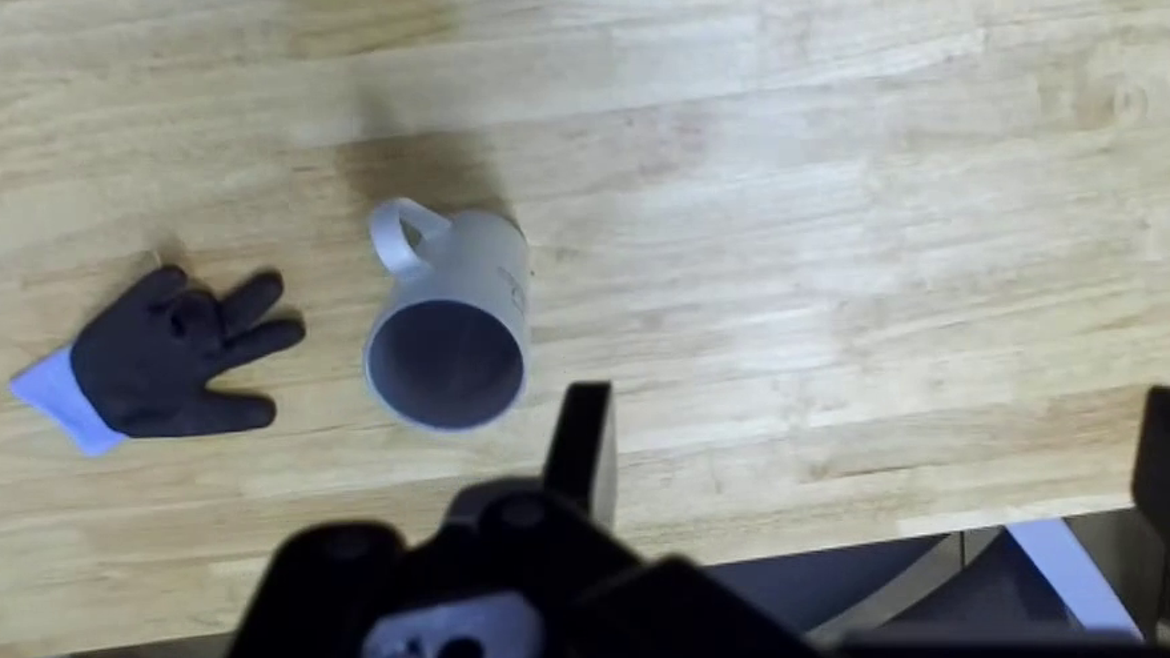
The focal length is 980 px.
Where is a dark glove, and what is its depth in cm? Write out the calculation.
Pixel: (116, 386)
Edges: (14, 379), (303, 332)
Size in the image = √((303 − 14)² + (379 − 332)²) = 293 px
Physical size ≈ 19.0 cm
Depth = focal length × physical size / size in the image = 980 × 19.0 / 293 = 63.5 cm
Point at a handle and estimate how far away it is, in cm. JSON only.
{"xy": [401, 213], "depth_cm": 51.4}
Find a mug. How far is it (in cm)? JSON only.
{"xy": [447, 336], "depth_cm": 58.9}
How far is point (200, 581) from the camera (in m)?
0.732
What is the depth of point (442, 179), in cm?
59.1
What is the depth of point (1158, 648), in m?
0.097
